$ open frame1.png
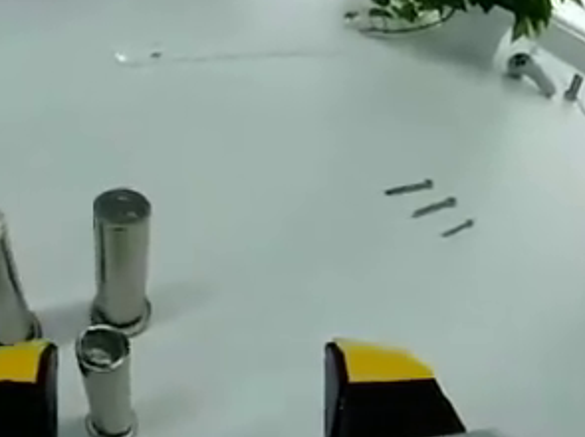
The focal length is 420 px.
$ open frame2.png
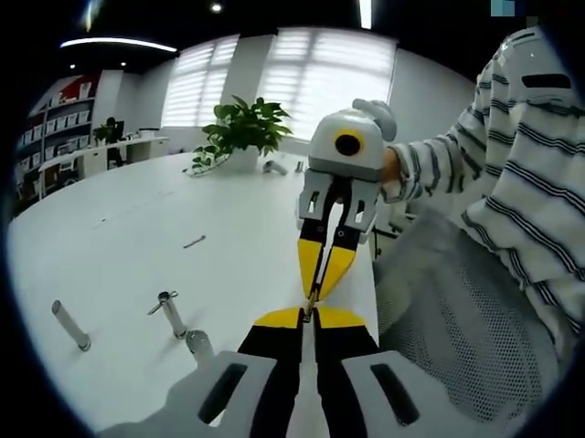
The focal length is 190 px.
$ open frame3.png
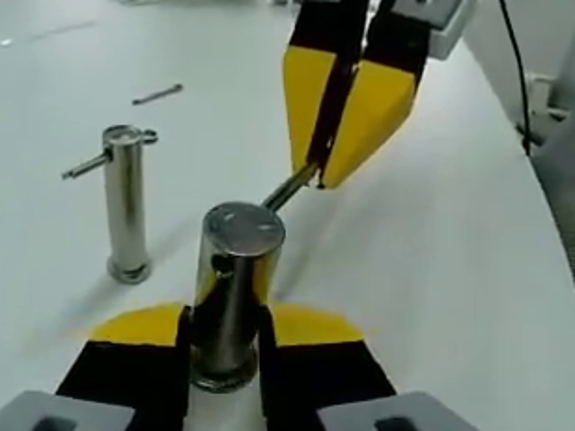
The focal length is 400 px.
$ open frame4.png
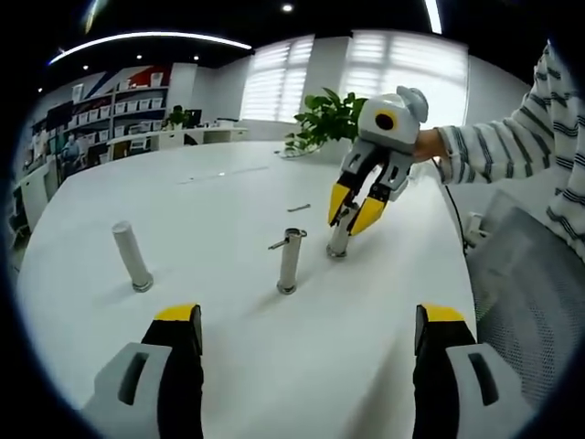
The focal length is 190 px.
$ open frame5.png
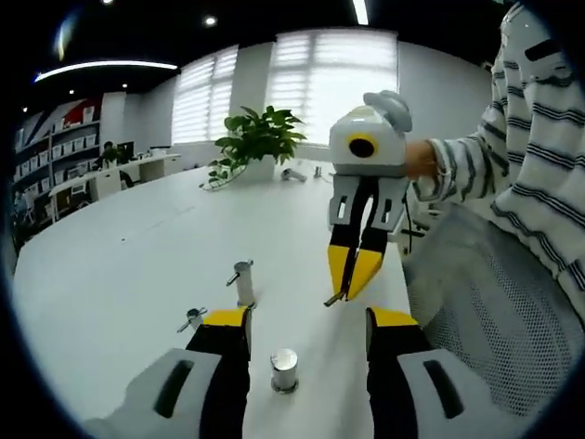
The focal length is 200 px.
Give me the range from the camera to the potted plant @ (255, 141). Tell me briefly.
About 78.7 cm from the camera.
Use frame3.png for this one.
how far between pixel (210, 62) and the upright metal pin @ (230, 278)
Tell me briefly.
About 34.9 cm, straight-line.
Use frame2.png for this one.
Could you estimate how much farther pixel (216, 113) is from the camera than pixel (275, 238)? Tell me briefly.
Around 35.1 cm deeper.
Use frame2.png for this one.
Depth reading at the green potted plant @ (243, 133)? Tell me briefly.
73.4 cm, roughly.
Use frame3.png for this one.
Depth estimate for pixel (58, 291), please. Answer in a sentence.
It's roughly 13.4 cm from the lens.
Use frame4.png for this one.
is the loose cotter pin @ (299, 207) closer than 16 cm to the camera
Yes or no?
no
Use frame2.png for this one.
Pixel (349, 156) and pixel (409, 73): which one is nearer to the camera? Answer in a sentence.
Pretty sure it's pixel (349, 156).
